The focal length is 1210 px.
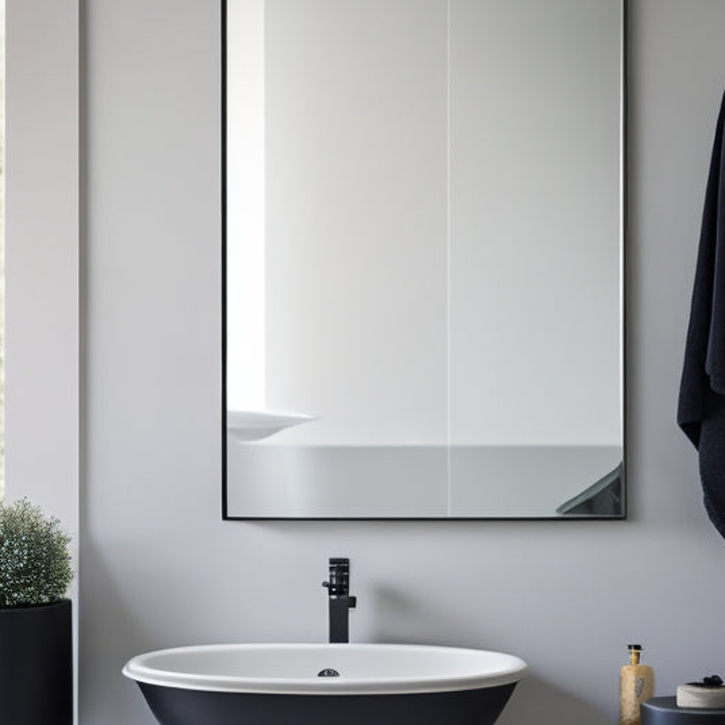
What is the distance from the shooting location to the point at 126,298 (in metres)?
2.16

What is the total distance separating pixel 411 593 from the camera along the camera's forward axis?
2.14m

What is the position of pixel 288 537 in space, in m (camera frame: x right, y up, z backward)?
(-0.13, -0.31, -2.14)

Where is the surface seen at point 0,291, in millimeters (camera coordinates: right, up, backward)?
(-703, 138, -2347)

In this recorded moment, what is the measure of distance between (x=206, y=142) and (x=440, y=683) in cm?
103

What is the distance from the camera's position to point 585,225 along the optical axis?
2.16m

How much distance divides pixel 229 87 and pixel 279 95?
89 millimetres

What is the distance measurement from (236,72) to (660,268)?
83cm

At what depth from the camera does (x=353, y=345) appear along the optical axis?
2.16 m

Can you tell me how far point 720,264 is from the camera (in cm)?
205

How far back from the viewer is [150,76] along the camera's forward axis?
2.17 m

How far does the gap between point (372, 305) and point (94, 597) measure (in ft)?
2.35

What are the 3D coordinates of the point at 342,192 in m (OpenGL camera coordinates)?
(-0.04, 0.30, -2.17)

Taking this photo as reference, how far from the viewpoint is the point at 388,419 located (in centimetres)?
215

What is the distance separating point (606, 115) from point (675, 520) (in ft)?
2.37

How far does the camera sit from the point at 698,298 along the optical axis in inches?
82.2

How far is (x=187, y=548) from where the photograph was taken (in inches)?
84.1

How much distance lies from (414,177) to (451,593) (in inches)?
29.0
